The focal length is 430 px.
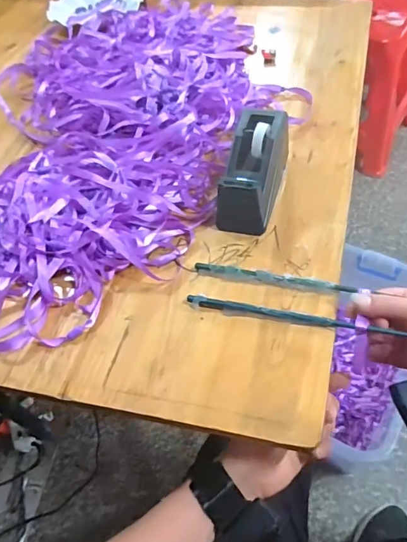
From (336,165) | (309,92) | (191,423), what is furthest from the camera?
(309,92)

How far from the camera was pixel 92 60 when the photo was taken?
0.73 meters

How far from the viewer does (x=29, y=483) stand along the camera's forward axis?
107.1 centimetres

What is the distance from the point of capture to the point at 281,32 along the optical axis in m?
0.77

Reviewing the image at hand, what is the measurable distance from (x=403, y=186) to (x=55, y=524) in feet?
4.67

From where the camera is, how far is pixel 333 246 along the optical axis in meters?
0.47

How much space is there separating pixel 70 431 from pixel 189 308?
2.745 feet

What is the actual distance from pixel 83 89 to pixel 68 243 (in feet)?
0.94

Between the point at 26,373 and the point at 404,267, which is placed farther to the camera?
the point at 404,267

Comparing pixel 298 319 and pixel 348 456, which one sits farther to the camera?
pixel 348 456

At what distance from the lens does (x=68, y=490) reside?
41.70 inches

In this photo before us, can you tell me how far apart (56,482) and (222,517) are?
82.2 centimetres

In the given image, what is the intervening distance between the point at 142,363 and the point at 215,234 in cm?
17.2

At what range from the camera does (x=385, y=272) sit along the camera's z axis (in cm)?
100.4

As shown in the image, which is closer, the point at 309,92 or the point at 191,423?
the point at 191,423

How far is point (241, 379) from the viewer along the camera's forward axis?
0.40 meters

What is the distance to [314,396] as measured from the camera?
1.236ft

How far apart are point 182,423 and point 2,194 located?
0.39 metres

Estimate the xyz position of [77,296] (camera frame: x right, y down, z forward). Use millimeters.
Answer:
(-132, 27, 478)

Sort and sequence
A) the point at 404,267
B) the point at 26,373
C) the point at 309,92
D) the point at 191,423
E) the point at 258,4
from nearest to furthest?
the point at 191,423 < the point at 26,373 < the point at 309,92 < the point at 258,4 < the point at 404,267

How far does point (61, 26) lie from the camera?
85.8cm

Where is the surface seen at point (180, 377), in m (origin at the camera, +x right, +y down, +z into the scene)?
(-0.020, 0.100, 0.407)

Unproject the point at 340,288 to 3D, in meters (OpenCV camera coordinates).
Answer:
(0.144, 0.018, 0.437)
